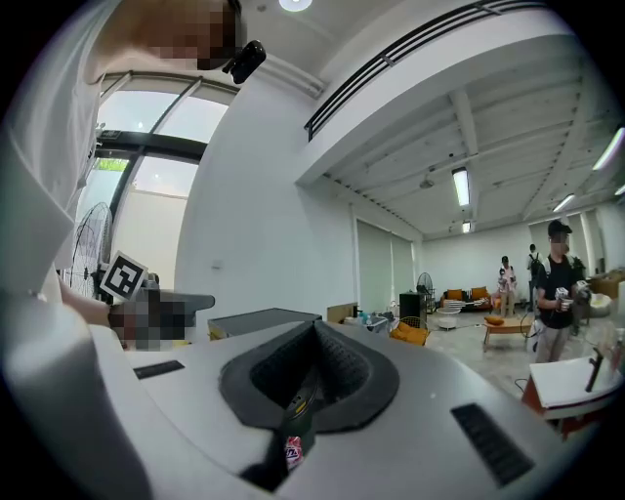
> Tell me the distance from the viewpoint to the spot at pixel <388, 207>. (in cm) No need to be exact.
~312cm
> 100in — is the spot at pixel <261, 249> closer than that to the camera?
yes
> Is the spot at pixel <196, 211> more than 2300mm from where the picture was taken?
no
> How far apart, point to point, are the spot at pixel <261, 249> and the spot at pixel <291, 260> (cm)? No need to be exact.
~38cm
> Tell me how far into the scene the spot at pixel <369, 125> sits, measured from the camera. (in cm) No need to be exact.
~103cm
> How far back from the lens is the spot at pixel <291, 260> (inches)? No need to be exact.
~68in
